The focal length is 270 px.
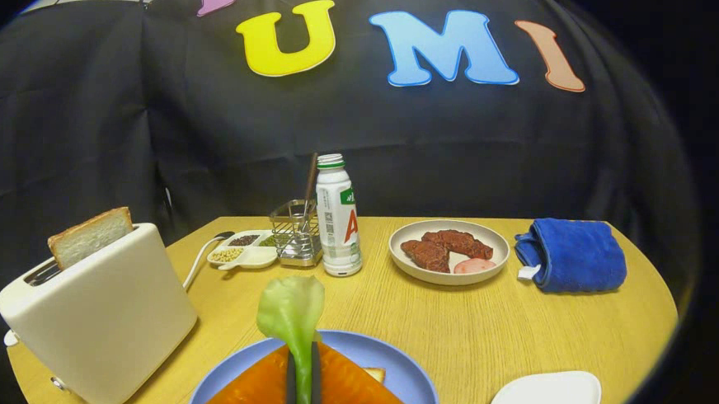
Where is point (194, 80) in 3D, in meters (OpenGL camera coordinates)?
(-0.532, 0.521, -0.726)

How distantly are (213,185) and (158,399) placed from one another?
0.806 meters

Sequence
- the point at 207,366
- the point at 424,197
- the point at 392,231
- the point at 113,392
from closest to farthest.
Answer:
the point at 113,392 < the point at 207,366 < the point at 392,231 < the point at 424,197

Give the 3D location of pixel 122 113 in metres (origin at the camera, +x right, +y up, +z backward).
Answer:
(-0.835, 0.439, -0.666)

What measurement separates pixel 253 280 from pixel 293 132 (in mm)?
498

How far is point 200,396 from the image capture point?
141 mm

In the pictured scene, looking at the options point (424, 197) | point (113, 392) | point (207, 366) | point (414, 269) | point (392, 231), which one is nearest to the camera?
point (113, 392)

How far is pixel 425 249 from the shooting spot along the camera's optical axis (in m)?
0.444

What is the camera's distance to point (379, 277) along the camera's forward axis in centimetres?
40.5

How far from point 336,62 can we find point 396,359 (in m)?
0.760

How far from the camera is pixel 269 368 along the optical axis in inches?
3.76

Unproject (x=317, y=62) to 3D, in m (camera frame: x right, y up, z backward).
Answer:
(-0.090, 0.459, -0.665)

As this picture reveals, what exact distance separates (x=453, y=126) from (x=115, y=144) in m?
1.082

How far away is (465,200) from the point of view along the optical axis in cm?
68.3

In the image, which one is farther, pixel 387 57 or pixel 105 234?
pixel 387 57

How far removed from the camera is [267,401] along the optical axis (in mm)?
69

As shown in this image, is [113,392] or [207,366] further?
[207,366]

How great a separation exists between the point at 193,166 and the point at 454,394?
39.50 inches

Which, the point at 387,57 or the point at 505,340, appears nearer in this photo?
the point at 505,340

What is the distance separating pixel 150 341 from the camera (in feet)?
0.607

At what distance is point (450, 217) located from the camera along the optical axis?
27.70 inches

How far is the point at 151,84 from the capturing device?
0.748 metres

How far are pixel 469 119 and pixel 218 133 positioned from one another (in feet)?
2.443
